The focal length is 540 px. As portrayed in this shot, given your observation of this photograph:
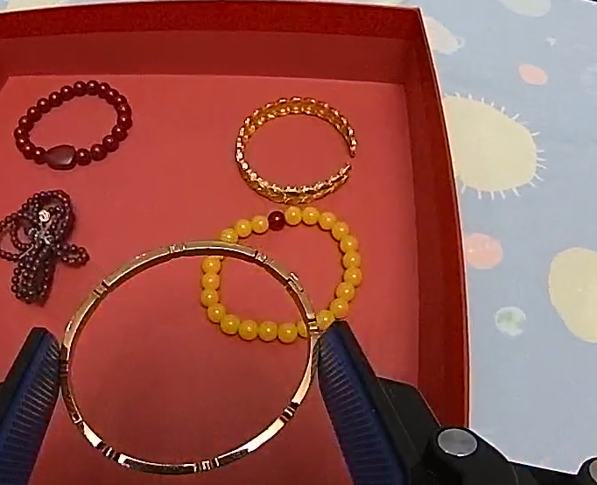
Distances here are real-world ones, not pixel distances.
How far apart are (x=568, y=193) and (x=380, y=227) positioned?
0.104 meters

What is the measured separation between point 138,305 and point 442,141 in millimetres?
135

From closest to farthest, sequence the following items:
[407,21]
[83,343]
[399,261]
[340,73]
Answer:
[83,343] < [399,261] < [407,21] < [340,73]

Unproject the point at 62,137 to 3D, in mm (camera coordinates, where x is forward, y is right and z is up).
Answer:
(261, -122, 55)

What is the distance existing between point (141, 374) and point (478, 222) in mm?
157

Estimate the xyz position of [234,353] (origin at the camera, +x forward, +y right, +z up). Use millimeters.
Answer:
(202, -24, -42)

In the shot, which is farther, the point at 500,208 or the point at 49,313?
the point at 500,208

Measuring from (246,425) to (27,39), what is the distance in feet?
0.776

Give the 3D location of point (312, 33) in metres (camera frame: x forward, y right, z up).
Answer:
(0.258, 0.010, 0.103)

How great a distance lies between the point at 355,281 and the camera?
21.4 cm

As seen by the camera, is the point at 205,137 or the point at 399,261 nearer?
the point at 399,261

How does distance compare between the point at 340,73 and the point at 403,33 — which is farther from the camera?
the point at 340,73

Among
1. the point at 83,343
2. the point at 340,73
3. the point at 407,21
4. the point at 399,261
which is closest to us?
the point at 83,343

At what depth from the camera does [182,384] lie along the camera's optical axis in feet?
0.639

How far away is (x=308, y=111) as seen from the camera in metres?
0.267

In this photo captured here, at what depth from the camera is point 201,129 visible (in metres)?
0.263

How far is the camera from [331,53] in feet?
0.879

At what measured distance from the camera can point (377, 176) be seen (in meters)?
0.247

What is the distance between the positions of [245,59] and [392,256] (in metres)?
0.131

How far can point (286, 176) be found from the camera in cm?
24.7

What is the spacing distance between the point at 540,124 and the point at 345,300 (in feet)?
0.516

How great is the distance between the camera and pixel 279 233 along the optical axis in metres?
0.231

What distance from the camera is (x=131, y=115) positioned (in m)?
0.268
